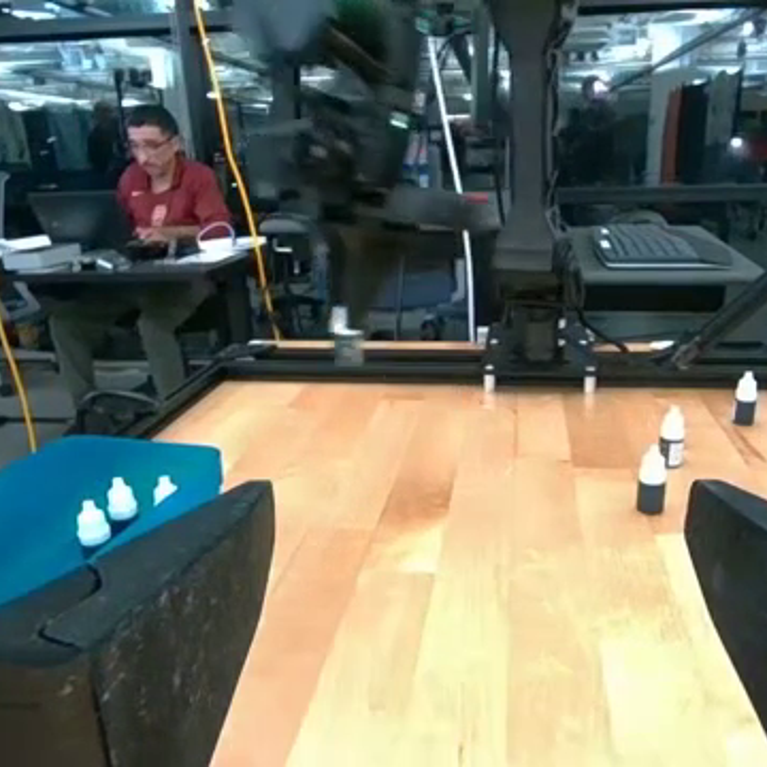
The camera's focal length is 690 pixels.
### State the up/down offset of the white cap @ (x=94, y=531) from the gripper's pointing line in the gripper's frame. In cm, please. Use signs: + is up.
-16.4

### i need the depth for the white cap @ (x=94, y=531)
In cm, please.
41.0

